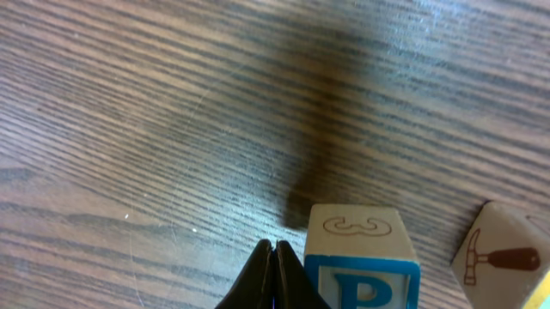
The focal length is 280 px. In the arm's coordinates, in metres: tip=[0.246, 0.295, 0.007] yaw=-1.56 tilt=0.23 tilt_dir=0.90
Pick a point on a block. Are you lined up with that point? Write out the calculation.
Block: pixel (362, 265)
Going straight down, the gripper lands at: (279, 230)
Offset right in the image ≈ 0.027 m
Offset up in the image ≈ 0.010 m (measured in the arm's xy plane; from this camera angle, the point appears below the landing spot)
Image right, in the arm's axes = (cos(yaw), sin(yaw)) = (cos(-1.56), sin(-1.56)) = (0.011, -1.000)
Image up, in the arm's axes = (-sin(yaw), cos(yaw)) = (1.000, 0.011)
Move = offset right × image right + offset up × image up = 0.027 × (0.011, -1.000) + 0.010 × (1.000, 0.011) = (0.010, -0.027) m
Target = tip + move = (0.246, 0.295) + (0.010, -0.027) = (0.256, 0.268) m
Length of the move = √(0.010² + (-0.027)²) = 0.029 m
Lined up (within 0.02 m)? 0.029 ≥ 0.02, so no
